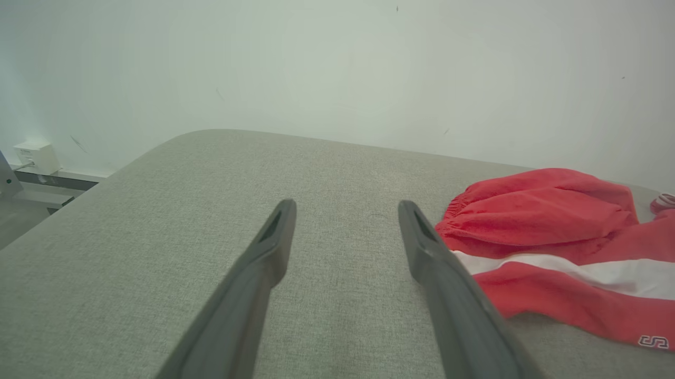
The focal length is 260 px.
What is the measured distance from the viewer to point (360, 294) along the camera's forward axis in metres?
0.215

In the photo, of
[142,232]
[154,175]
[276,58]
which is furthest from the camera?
[276,58]

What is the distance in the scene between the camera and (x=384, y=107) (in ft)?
2.099

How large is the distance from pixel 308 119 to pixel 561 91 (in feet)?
2.055

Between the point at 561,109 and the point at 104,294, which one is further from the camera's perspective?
the point at 561,109

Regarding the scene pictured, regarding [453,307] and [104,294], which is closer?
[453,307]

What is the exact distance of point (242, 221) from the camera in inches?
10.65

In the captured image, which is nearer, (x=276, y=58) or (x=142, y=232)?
(x=142, y=232)

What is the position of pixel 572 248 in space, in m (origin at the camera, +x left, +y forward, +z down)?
(-0.222, 0.233, 0.047)

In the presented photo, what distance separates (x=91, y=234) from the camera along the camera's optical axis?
24.1 centimetres

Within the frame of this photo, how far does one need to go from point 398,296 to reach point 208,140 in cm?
41.6

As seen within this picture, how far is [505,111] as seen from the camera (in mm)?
629

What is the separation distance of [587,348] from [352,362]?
19.6cm

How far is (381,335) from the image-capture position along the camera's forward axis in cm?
19.2

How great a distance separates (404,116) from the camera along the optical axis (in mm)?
649

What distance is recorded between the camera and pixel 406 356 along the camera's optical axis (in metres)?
0.182

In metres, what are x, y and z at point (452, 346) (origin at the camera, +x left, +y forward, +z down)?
(-0.029, 0.064, 0.038)

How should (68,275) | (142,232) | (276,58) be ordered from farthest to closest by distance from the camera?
(276,58), (142,232), (68,275)

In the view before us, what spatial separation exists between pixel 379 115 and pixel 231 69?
14.87 inches

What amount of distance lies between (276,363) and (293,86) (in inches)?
23.66

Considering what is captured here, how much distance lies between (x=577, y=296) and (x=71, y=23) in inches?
40.92

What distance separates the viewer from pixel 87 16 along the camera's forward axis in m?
0.550

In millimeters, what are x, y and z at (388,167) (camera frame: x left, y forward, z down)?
(-78, 401, -51)
